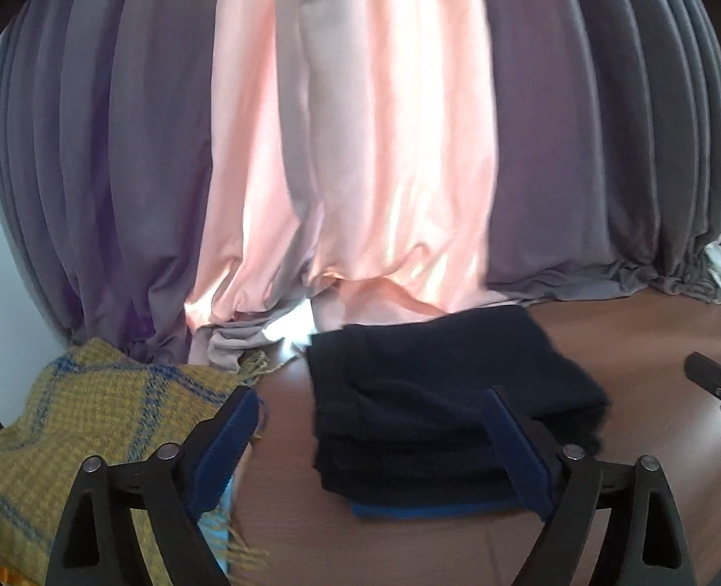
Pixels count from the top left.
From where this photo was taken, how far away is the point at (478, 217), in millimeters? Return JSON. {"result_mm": 406}
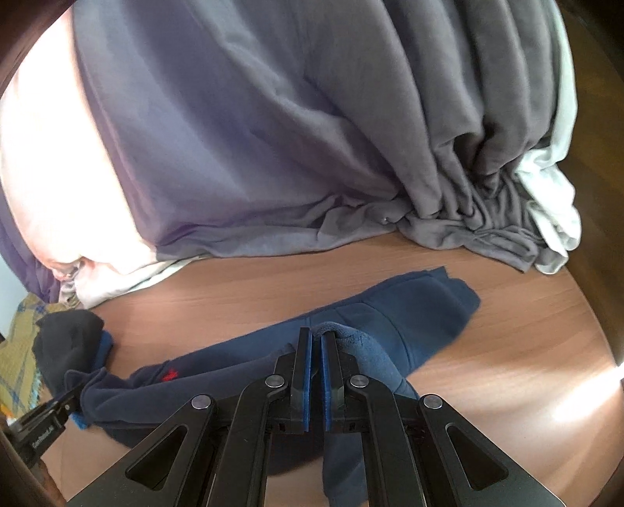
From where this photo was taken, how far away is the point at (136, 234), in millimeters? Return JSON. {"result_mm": 413}
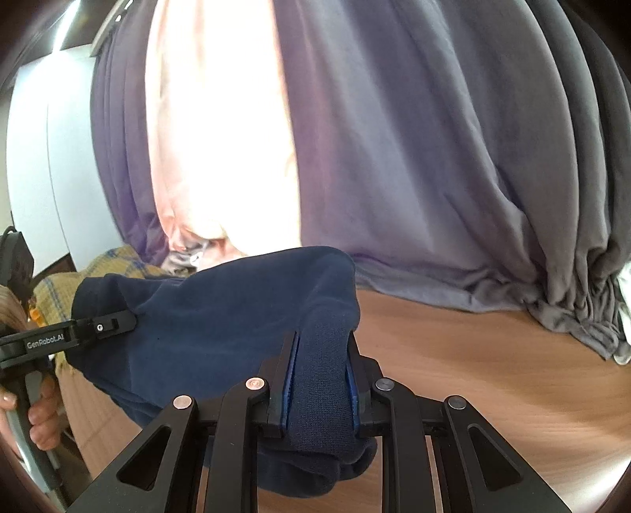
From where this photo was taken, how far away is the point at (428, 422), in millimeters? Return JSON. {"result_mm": 61}
